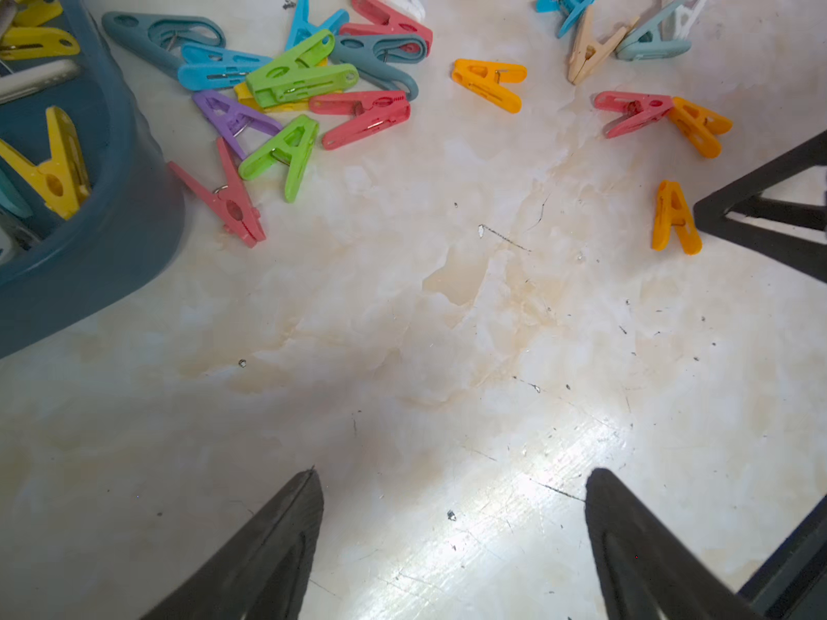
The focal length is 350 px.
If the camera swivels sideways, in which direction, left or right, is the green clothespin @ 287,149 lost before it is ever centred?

right

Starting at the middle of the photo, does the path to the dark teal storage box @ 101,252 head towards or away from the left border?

towards

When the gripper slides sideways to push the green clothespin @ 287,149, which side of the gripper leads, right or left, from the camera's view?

left

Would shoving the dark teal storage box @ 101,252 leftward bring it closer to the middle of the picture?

no

